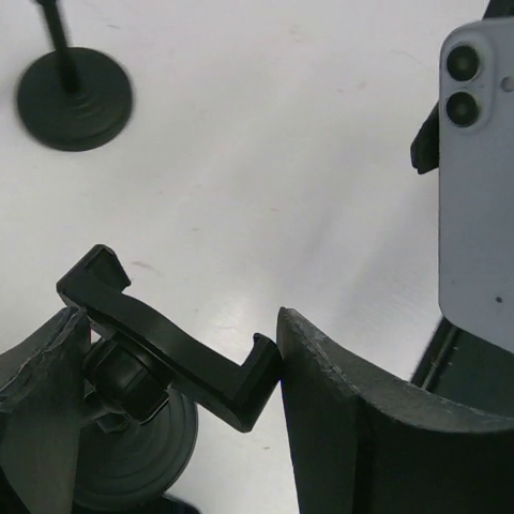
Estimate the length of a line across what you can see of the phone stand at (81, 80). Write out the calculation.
Actual span ≈ 10.1 cm
Endpoints: (28, 68), (132, 92)
Apparent span = √((132 - 28)² + (92 - 68)²) = 107 px
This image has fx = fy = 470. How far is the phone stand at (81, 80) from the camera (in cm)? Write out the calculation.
Distance from the camera = focal length × actual span / apparent span = 470 × 10.1 / 107 = 44.4 cm
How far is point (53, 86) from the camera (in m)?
0.430
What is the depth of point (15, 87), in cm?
44.7
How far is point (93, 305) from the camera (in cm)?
13.4
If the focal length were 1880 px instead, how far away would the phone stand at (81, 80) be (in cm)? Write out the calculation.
Distance from the camera = focal length × actual span / apparent span = 1880 × 10.1 / 107 = 177.5 cm
